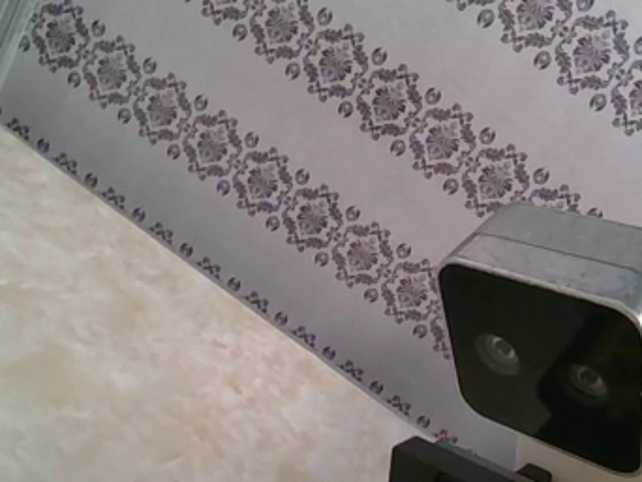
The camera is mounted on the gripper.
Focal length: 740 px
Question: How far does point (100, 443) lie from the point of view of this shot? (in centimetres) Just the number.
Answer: 43.3

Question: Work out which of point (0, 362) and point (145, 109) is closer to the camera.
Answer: point (0, 362)

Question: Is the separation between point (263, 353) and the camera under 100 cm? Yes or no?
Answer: yes

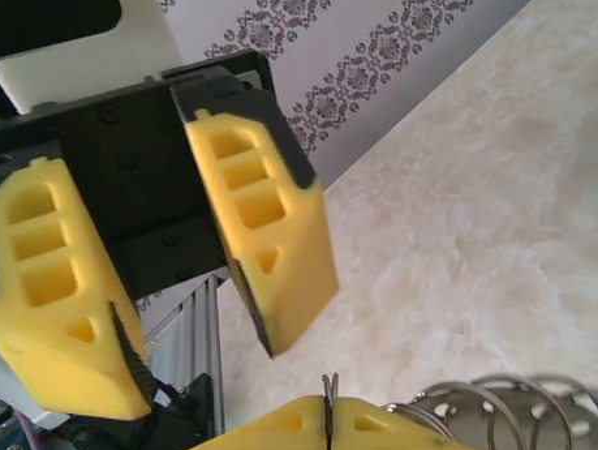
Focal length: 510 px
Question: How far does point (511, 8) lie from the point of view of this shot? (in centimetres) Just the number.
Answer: 71.6

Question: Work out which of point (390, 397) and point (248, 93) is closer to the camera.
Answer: point (248, 93)

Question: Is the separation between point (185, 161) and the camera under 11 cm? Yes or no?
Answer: no

